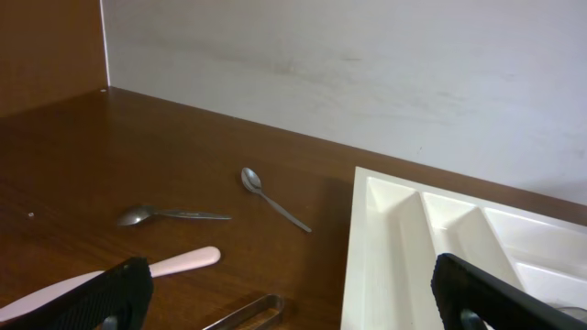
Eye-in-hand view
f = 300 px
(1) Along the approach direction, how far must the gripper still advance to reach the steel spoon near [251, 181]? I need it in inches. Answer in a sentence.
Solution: The approach depth from the fingertips to the steel spoon near [251, 181] is about 12.3in.
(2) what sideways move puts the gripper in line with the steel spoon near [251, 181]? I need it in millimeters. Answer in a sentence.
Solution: The TCP must translate sideways to align with the steel spoon near [251, 181], by 63mm to the left.
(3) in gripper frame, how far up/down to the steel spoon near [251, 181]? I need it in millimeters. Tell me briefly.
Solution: Shift 142mm down.
